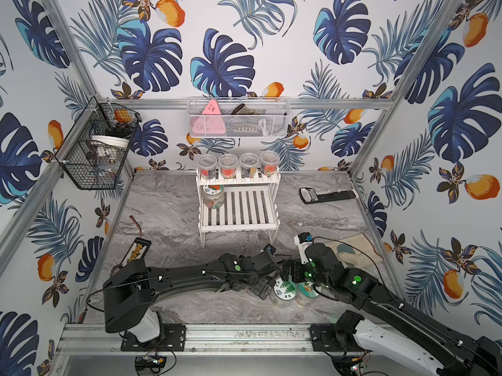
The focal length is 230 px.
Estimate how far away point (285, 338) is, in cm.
77.1
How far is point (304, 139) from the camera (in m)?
1.123
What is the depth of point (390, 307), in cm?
50.0
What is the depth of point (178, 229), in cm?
102.8
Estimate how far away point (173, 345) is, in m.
0.744
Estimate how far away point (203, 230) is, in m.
0.860
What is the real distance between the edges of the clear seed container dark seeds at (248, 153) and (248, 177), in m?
0.086
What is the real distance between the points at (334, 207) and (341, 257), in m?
0.265
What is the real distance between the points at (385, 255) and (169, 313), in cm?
90.3
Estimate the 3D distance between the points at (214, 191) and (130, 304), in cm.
52.2
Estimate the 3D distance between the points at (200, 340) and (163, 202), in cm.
61.2
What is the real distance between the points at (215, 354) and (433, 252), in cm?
78.2
